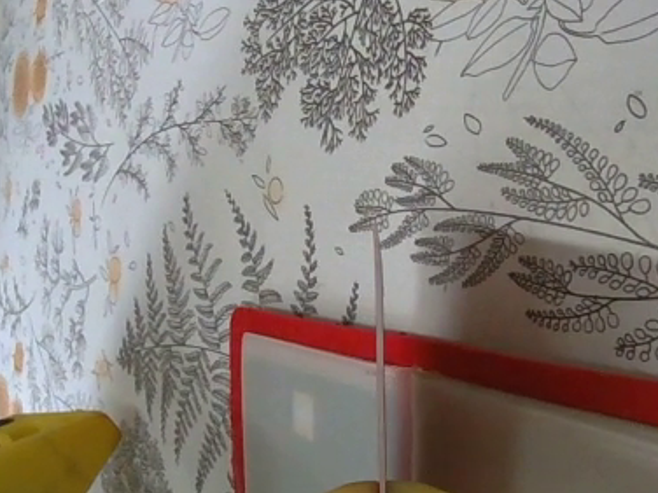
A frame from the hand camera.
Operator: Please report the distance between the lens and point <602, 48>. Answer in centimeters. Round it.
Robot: 11 centimeters
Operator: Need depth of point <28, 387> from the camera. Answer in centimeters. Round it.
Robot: 40 centimeters
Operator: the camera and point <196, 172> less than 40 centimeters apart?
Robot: Yes
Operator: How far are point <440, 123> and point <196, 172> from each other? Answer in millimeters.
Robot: 112 millimeters
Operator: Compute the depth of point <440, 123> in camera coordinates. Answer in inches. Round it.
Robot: 6 inches
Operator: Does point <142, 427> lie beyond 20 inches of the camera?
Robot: No
